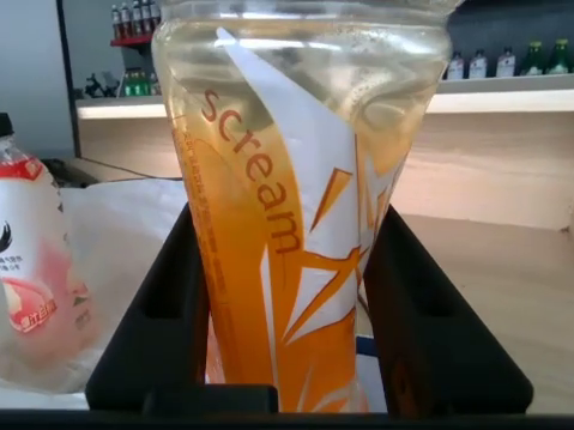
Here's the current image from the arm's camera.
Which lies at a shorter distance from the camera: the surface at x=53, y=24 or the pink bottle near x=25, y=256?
The pink bottle near x=25, y=256.

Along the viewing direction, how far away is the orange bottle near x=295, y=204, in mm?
76 millimeters.

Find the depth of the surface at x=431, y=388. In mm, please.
68 millimeters.

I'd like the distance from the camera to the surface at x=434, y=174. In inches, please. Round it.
21 inches.

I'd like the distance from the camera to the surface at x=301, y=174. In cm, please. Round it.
7 centimeters.

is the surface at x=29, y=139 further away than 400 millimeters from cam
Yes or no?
Yes.

